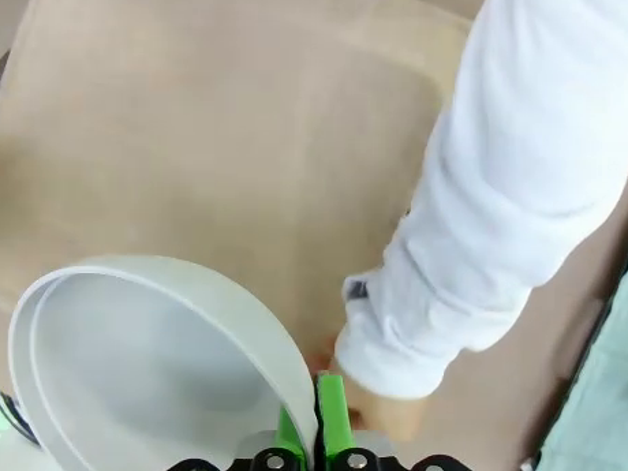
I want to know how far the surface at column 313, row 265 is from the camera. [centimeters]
42.4 cm
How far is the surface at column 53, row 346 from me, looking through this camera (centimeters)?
14.8 cm
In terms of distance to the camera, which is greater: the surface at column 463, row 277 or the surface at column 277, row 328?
the surface at column 463, row 277
